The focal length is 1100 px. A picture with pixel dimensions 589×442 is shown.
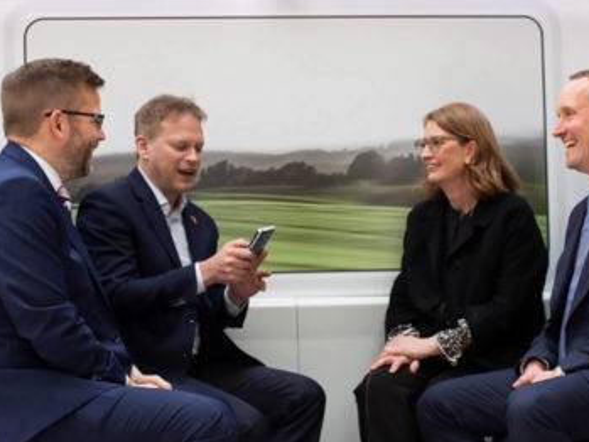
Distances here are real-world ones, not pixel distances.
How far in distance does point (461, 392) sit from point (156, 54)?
1685 mm

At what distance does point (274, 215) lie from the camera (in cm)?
412

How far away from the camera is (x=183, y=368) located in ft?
11.5

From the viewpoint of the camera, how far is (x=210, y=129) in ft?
13.4

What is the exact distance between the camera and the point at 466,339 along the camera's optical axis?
3571 mm

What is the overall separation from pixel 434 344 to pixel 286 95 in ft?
3.68

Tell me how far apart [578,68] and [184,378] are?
6.21 feet

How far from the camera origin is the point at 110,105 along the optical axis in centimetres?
407

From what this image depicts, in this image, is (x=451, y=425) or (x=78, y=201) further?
(x=78, y=201)

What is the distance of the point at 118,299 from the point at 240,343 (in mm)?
696

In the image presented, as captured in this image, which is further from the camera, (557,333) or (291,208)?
(291,208)

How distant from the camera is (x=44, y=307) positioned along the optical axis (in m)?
2.72

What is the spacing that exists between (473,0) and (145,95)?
1.27m

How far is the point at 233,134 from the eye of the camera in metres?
4.09

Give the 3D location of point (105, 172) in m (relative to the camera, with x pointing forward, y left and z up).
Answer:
(4.09, 0.70, 0.18)

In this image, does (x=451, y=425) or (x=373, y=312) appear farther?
(x=373, y=312)

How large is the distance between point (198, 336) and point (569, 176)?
1.54 meters

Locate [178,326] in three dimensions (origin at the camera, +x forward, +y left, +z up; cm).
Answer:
(350, 37, -33)

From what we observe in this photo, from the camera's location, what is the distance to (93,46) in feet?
13.3

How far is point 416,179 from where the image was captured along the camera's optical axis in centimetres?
414

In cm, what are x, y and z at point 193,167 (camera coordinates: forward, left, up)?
(368, 34, 18)
